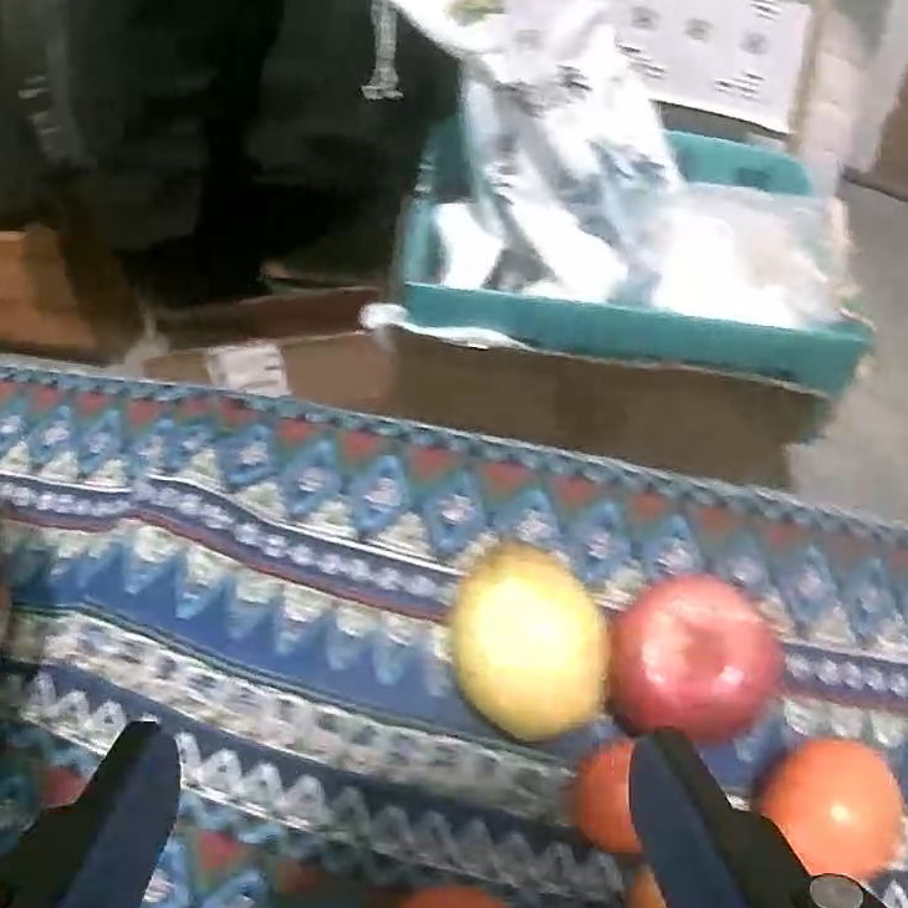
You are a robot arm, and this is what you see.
Question: Give me the depth of the yellow fruit located at column 530, row 642.
Answer: 28 centimetres

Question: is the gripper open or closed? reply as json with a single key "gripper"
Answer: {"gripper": "open"}

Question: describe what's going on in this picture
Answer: a gripper with two dark fingers is over a surface covered in a colorful zigzag-patterned cloth, with a yellow fruit, a shiny red one and some round orange ones towards the right. behind it there's a teal bin holding white and clear plastic-looking stuff, plus some cardboard and a dark area on the left.

Question: 3 centimetres of clearance, enough for the yellow fruit located at column 530, row 642? Write 1 for yes and 0 for no.
Answer: 0

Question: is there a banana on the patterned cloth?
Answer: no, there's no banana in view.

